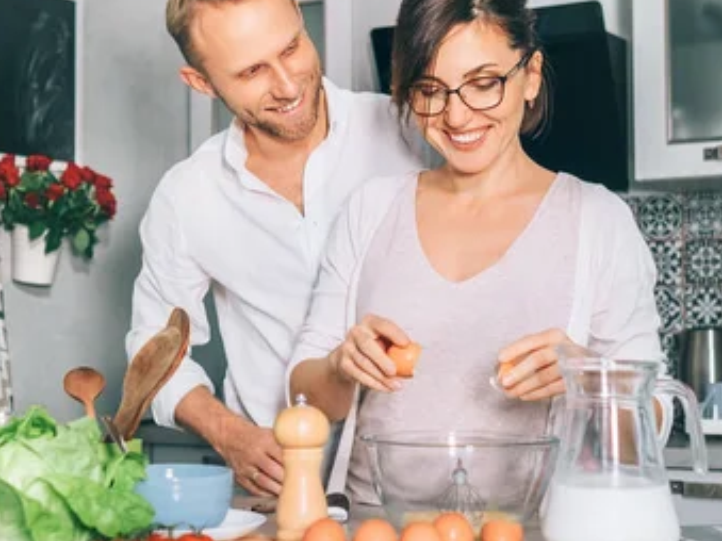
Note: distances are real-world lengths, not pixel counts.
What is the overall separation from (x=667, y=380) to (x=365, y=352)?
1.23ft

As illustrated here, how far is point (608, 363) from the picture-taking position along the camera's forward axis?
1284mm

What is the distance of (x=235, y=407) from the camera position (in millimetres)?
2559

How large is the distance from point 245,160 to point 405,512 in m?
1.10

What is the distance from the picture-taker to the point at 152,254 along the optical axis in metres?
2.43

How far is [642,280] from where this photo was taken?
69.6 inches

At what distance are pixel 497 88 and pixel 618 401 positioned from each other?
596 mm

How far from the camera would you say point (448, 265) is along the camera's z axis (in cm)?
182

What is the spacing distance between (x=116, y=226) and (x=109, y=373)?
357 millimetres

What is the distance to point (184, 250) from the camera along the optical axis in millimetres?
2413

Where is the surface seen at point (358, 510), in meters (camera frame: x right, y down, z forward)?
(0.00, 0.31, 1.75)

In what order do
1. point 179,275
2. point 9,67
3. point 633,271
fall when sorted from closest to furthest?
point 633,271
point 179,275
point 9,67

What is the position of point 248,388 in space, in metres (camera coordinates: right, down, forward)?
(-0.21, 0.22, 2.52)

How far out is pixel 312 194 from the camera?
228 cm

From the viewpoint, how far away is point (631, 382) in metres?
1.29

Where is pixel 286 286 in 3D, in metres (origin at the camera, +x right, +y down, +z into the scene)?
(-0.13, 0.03, 2.38)

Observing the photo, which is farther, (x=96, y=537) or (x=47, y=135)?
(x=47, y=135)

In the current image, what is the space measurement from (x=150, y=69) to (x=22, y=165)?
0.58 meters

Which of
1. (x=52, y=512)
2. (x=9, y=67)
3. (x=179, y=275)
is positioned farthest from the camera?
(x=9, y=67)

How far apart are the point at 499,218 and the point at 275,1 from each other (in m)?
0.52

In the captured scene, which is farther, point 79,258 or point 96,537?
point 79,258

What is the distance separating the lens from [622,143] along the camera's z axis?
3120 mm

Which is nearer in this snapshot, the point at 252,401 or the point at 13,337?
the point at 252,401
